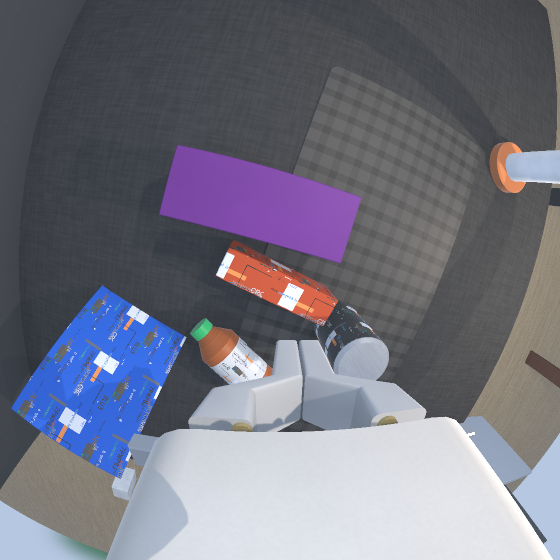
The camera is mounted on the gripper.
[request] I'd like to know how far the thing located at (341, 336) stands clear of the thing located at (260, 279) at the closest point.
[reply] About 7 mm.
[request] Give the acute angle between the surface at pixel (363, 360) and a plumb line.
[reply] About 90°.
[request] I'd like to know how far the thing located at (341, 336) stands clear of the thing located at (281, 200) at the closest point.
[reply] About 79 mm.
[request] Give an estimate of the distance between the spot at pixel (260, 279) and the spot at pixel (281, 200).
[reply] About 97 mm.
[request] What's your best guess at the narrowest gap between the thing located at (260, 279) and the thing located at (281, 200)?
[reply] About 20 mm.
